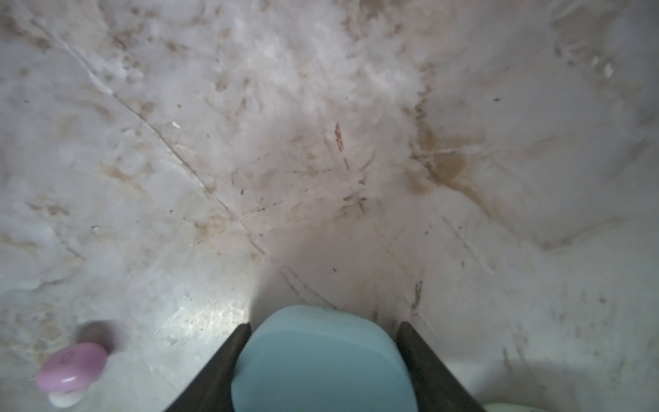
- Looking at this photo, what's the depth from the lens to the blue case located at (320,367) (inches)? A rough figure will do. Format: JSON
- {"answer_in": 3}
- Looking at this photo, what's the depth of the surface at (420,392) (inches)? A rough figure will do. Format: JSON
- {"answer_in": 3}
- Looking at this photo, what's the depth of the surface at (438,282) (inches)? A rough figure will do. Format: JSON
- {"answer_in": 4}
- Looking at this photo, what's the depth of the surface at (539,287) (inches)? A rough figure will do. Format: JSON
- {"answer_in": 4}
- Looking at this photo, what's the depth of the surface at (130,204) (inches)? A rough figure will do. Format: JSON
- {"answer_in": 4}
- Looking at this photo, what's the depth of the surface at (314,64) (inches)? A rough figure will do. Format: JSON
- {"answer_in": 3}
